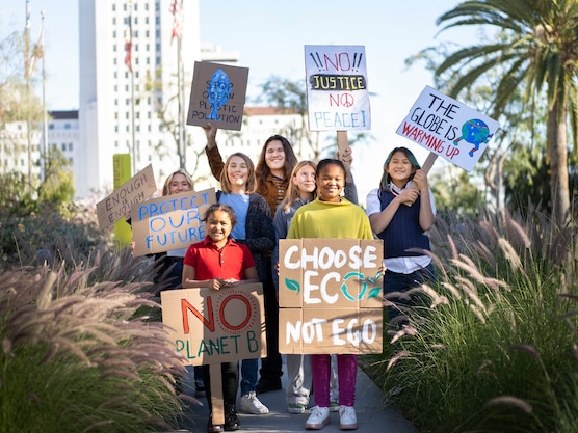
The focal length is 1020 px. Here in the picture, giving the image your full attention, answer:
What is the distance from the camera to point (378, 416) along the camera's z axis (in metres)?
7.30

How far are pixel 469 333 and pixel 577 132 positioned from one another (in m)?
19.6

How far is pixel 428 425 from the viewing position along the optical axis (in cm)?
646

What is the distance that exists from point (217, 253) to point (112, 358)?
1767 millimetres

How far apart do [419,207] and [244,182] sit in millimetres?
1396

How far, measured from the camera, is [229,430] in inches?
274

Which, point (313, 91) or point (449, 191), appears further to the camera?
point (449, 191)

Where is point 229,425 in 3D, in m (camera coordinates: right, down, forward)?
(-0.41, 1.42, 6.97)

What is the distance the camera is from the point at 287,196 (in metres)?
7.97

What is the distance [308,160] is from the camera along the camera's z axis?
8.22m

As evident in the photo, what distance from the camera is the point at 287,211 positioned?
797 centimetres

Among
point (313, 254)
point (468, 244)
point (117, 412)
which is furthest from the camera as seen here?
point (468, 244)

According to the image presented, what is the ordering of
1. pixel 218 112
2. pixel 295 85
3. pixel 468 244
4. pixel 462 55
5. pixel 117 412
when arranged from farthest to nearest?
pixel 295 85
pixel 462 55
pixel 218 112
pixel 468 244
pixel 117 412

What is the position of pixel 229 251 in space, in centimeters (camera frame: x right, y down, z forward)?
(-42, 25, 723)

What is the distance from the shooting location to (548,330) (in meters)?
5.65

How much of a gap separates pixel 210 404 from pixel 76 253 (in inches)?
110

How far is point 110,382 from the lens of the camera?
19.0 ft

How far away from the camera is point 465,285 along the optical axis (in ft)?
21.9

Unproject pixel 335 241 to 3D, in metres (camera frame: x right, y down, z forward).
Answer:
(0.31, 0.17, 6.89)

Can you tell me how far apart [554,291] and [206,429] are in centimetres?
257

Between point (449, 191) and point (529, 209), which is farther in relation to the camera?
point (449, 191)

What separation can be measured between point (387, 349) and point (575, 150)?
58.0ft
